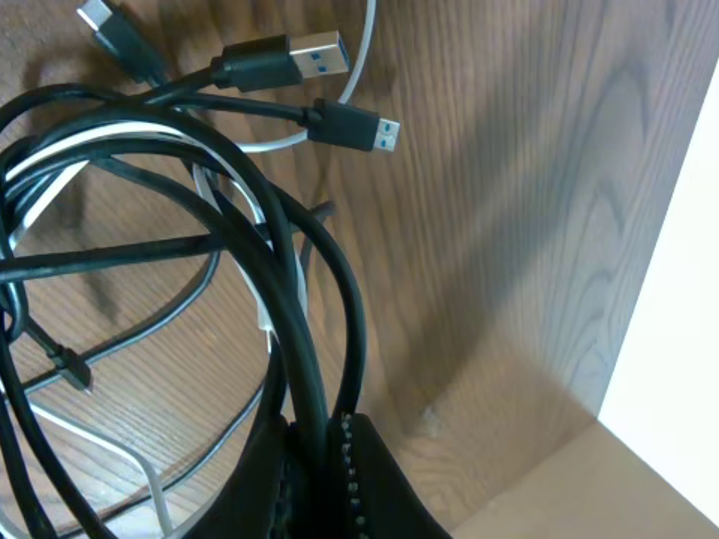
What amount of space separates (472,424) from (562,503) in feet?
1.40

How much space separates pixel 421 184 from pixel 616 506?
833 millimetres

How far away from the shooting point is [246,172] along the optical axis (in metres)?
0.11

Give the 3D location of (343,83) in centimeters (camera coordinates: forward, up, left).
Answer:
(21.3, 8.2, 0.7)

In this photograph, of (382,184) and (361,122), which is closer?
(361,122)

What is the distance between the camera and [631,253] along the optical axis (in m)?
0.52

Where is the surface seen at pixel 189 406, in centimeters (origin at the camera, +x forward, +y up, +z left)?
(29.1, -8.4, 10.5)

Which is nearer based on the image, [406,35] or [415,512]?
[415,512]

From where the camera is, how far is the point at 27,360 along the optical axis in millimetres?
208

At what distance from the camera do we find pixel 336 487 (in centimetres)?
8.0

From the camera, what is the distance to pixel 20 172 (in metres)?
0.13

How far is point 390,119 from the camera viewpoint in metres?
0.24

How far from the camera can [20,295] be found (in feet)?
0.45

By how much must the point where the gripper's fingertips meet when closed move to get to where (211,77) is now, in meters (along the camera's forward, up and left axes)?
(0.057, 0.095, 0.038)

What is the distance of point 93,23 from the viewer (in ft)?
0.48

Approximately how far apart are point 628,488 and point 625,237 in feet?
1.95

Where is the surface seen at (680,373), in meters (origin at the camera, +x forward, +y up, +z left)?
(0.648, -0.132, -0.406)

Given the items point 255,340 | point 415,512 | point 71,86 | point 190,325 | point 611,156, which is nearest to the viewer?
point 415,512

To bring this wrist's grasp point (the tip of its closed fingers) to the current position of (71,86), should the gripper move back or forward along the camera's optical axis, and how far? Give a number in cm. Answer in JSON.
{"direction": "forward", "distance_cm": 5.4}

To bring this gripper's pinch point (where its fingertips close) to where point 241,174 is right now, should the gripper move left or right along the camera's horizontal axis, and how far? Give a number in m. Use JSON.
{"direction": "left", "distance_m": 0.019}

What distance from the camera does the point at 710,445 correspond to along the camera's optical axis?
692 mm

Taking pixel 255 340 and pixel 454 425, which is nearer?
pixel 255 340

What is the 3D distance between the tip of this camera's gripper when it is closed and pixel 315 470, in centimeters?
1.1

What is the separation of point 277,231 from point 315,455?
0.05m

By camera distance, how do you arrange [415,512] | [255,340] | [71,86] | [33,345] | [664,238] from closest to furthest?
1. [415,512]
2. [71,86]
3. [33,345]
4. [255,340]
5. [664,238]

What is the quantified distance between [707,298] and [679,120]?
0.747ft

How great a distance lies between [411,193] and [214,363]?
15.0 cm
